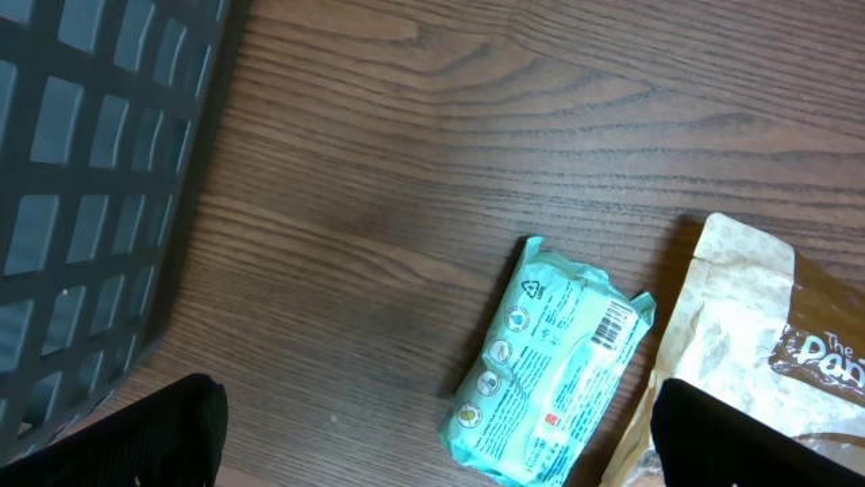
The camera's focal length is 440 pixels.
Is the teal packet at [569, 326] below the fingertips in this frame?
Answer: no
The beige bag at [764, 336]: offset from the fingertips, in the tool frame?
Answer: right by 15.0 cm / down by 5.2 cm / forward by 8.9 cm
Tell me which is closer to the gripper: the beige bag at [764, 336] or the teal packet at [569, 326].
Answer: teal packet
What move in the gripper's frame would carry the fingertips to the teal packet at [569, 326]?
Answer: right by 7.0 cm / down by 6.5 cm / forward by 11.4 cm
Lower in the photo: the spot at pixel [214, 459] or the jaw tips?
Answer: the spot at pixel [214, 459]
